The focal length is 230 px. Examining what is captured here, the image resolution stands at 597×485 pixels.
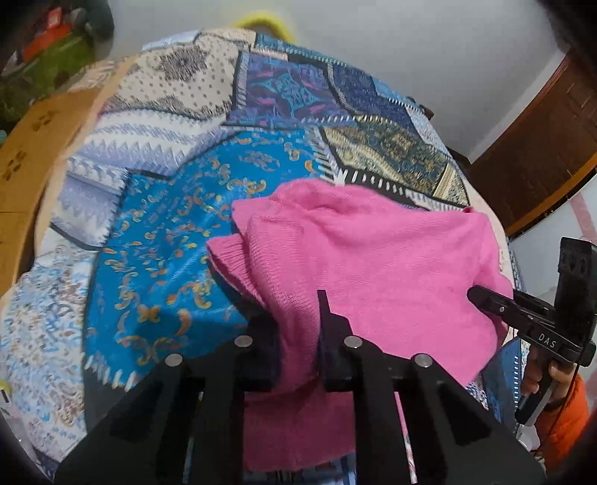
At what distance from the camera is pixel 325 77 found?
407mm

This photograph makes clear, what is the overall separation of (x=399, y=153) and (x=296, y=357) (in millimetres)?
265

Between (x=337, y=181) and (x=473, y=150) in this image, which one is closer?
(x=337, y=181)

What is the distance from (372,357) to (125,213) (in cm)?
27.7

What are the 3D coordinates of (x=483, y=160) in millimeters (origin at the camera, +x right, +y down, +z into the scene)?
(1756, -765, 1562)

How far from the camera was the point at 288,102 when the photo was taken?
1.063 ft

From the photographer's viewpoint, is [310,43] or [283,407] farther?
[310,43]

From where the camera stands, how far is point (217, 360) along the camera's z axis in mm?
66

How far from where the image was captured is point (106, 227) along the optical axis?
192 millimetres

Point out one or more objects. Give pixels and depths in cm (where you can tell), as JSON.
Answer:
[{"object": "pink knit garment", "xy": [373, 261], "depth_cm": 13.7}, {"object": "patchwork bedspread", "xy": [160, 261]}, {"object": "orange sleeve", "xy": [566, 418]}]

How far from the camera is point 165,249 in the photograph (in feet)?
0.499

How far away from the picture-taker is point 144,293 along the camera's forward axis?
0.118 meters

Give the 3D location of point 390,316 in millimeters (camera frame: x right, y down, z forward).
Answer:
(55, 46, 127)

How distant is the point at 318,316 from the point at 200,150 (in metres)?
0.243

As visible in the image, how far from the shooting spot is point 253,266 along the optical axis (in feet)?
0.340

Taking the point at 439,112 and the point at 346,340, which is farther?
the point at 439,112

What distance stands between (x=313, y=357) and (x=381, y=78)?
1564 mm

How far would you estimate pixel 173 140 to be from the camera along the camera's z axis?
0.264 metres
